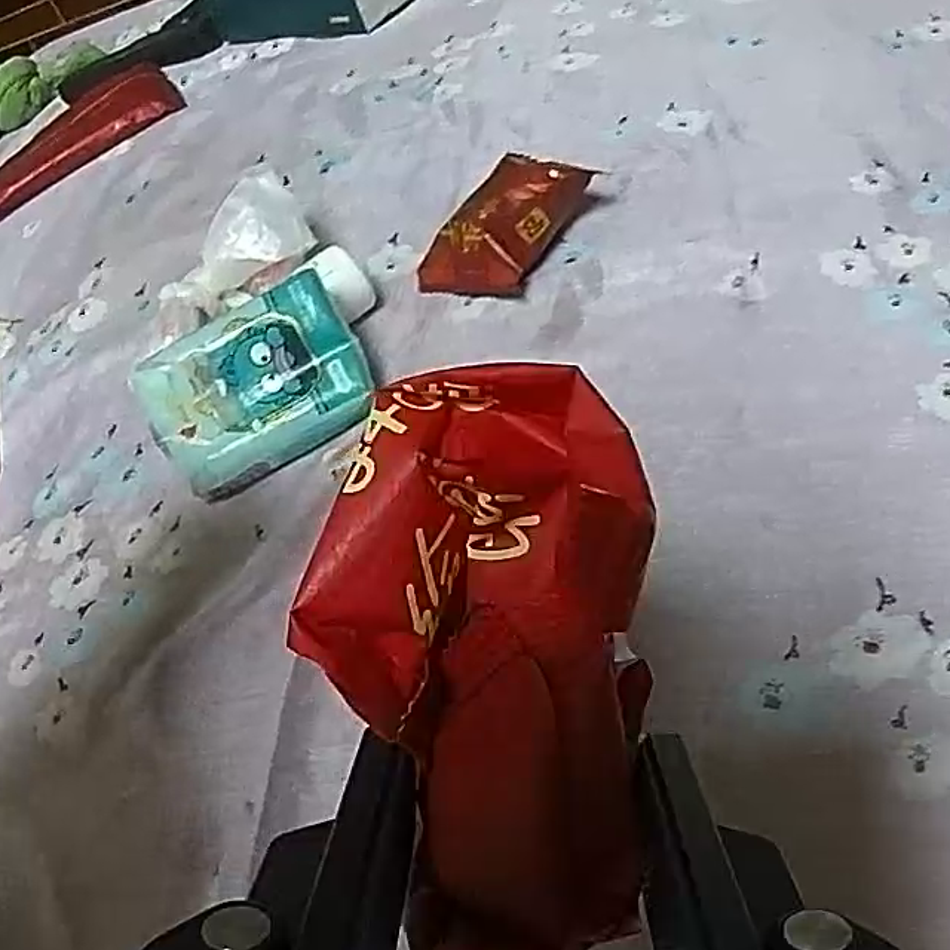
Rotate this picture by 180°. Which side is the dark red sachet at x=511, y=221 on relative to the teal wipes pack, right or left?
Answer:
left
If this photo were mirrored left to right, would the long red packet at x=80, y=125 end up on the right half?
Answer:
yes
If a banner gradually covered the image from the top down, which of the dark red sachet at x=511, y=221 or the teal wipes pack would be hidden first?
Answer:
the dark red sachet
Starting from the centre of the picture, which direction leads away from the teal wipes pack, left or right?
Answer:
right
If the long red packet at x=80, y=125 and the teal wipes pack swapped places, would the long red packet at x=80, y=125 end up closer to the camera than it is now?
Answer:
yes
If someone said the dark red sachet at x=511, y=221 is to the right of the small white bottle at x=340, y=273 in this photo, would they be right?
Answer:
yes
